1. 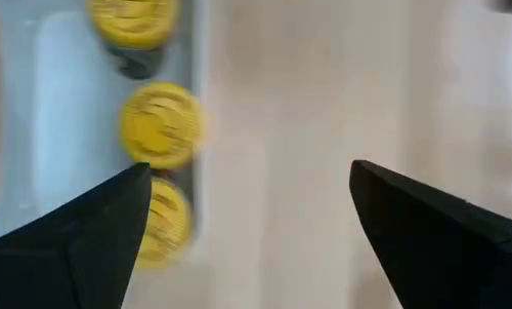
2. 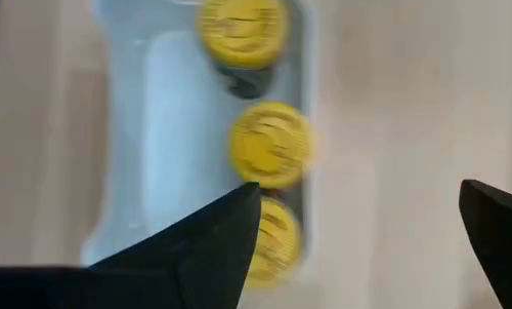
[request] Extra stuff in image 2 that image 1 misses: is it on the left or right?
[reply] left
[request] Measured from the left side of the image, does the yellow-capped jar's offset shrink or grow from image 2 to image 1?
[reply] shrink
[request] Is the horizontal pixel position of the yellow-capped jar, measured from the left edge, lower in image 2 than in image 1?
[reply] no
